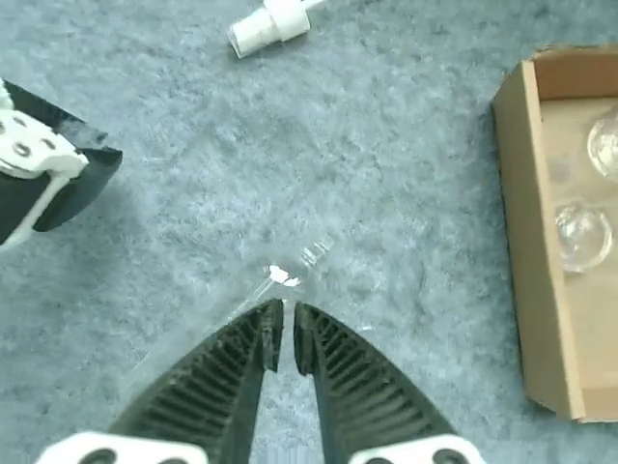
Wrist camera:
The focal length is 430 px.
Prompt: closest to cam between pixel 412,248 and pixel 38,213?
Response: Pixel 38,213

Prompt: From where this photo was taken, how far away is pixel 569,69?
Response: 20.0 cm

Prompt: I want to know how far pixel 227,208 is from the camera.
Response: 22.5 cm

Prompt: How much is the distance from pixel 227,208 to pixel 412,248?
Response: 9.7 cm

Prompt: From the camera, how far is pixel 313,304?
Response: 21.7 cm

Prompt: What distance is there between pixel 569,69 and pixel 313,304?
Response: 16.2 cm

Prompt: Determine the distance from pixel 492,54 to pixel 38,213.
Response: 22.7 cm

